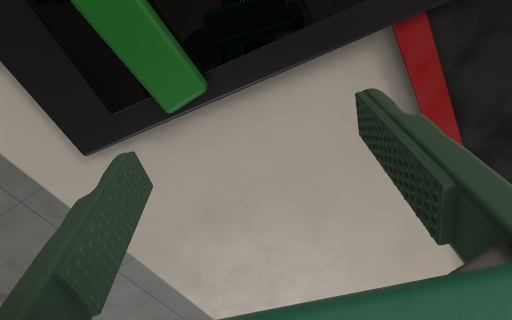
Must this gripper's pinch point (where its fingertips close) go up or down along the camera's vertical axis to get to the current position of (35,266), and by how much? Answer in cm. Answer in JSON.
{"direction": "down", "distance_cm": 4.0}

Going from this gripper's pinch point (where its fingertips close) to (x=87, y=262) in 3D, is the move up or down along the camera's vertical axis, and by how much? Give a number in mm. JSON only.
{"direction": "down", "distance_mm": 41}

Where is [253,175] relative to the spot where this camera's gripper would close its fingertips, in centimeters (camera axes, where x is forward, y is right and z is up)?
(16.2, 0.2, -2.4)

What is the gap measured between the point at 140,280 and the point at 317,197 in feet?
4.79

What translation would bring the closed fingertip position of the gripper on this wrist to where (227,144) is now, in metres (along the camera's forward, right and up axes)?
(0.141, -0.022, 0.006)

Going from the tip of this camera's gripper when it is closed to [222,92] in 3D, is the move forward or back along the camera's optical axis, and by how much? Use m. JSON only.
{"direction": "forward", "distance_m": 0.100}

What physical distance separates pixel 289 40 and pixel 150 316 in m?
1.84

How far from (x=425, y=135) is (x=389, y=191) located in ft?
0.84

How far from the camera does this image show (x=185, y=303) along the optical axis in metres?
1.64

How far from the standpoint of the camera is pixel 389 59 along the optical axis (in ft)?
0.83

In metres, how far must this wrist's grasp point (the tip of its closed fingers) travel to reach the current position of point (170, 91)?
0.11

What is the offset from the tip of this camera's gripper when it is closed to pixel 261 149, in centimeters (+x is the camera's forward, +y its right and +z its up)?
(14.6, 1.0, 0.2)

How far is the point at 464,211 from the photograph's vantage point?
0.07 m

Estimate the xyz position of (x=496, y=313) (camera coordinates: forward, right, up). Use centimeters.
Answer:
(3.8, 3.0, -1.9)

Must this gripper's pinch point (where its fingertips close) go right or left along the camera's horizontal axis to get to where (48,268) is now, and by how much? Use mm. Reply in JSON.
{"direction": "left", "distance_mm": 55}

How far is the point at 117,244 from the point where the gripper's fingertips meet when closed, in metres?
0.07

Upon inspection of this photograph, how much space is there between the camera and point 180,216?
33.1cm

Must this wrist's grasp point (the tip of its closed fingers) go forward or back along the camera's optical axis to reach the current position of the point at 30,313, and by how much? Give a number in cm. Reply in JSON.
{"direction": "back", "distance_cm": 6.7}

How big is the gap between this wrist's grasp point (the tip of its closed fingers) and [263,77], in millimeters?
111

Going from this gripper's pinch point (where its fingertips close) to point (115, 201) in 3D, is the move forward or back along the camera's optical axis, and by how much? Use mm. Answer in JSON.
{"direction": "back", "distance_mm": 25}
